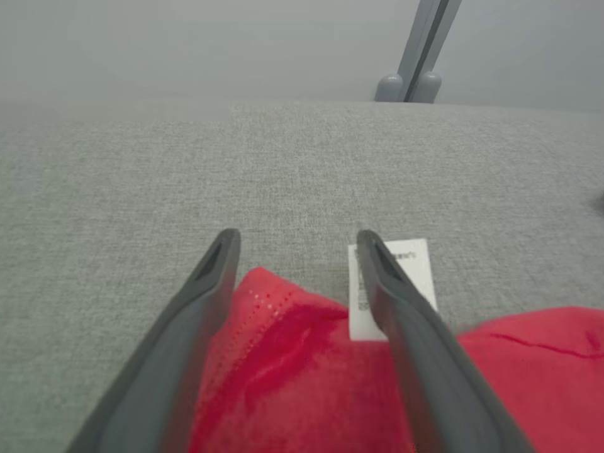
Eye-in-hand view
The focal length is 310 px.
Question: How far away from the viewer does the surface at (42, 264) sit in mm? Number only.
Answer: 124

Question: How far away from the viewer does the grey upright post at (419, 57) sit in mm? Number only.
Answer: 453

Question: How far away from the viewer does the surface at (468, 68) sit in mm? Number only.
Answer: 477

Question: How far away from the viewer does the surface at (53, 289) sit in mm? Number only.
Answer: 118

Question: How far away from the viewer does the surface at (585, 139) sit in mm? Number only.
Answer: 202

Question: How far away from the viewer does the surface at (380, 184) sit in mm? Number only.
Answer: 161

Question: Let me check the distance from the surface at (53, 289) to the grey upright post at (419, 57). (Unit: mm) Number only.
Answer: 517

